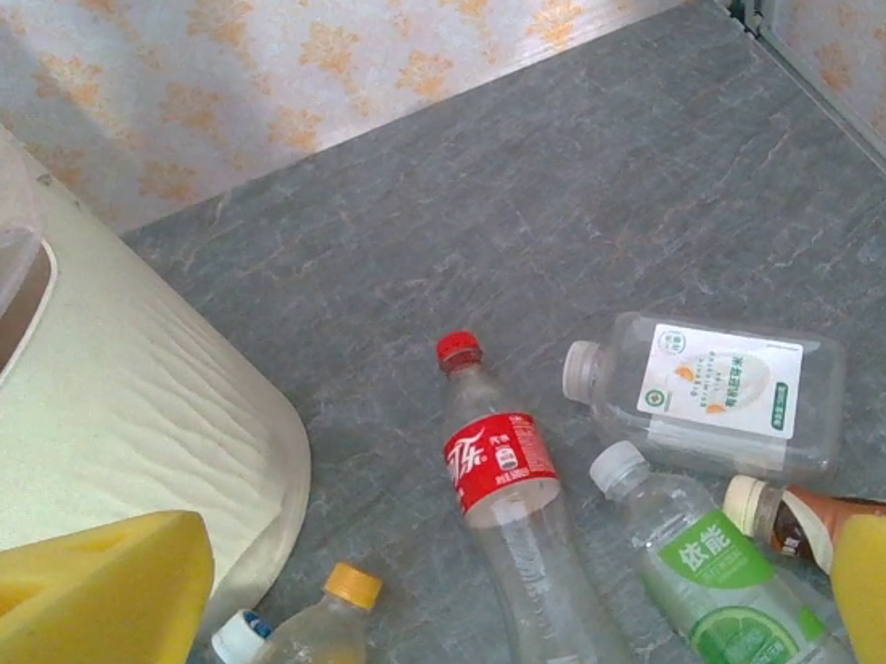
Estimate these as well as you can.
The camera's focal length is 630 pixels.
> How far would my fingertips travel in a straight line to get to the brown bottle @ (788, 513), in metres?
0.291 metres away.
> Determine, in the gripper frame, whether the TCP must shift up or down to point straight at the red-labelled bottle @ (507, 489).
Move the gripper down.
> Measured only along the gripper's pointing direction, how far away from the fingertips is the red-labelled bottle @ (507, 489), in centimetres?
About 20.5 centimetres along the axis.
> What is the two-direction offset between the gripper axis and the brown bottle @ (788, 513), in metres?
Move the gripper 0.143 metres to the right and 0.174 metres down.
